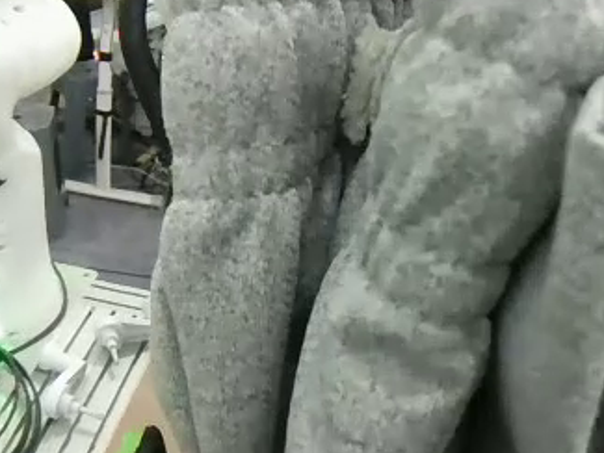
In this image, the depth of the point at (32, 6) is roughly sixty-nine centimetres.
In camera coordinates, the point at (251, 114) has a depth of nine centimetres.
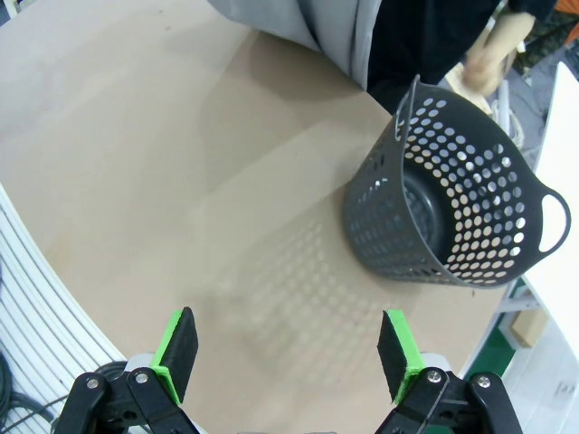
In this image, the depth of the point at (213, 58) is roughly fifty-one centimetres.
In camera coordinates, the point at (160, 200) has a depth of forty-four centimetres.
